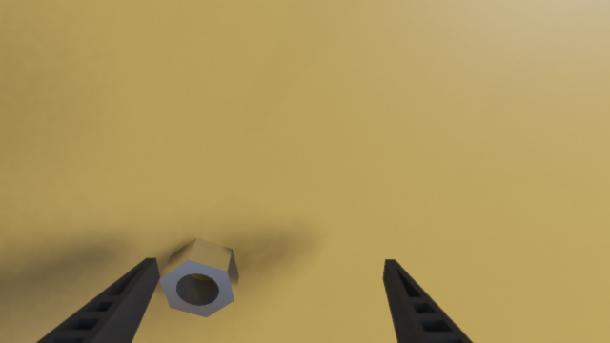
Prompt: How far the fingers are from the point at 472,174, in m? Roughly is fine.
Response: Around 0.08 meters.

Prompt: How far in front of the end effector tip, along its axis, is the nut seen at 195,289, in m? Roughly is fine.
Response: Around 0.02 meters.

Prompt: right of the claw: the nut seen at 195,289?
Response: No.

Prompt: Is the point at 364,211 to the gripper's left or to its right?
Response: Right.

Prompt: What's the approach distance from the fingertips to the point at 364,211, in m? Roughly is fine.
Response: Around 0.03 meters.

Prompt: Looking at this frame, how far are the fingertips from the point at 576,148, in m? Roughly is fine.
Response: Around 0.12 meters.

Prompt: From the gripper's perspective, how far above or below its aim is the nut seen at 195,289, in m? Roughly is fine.
Response: 0.03 meters down.

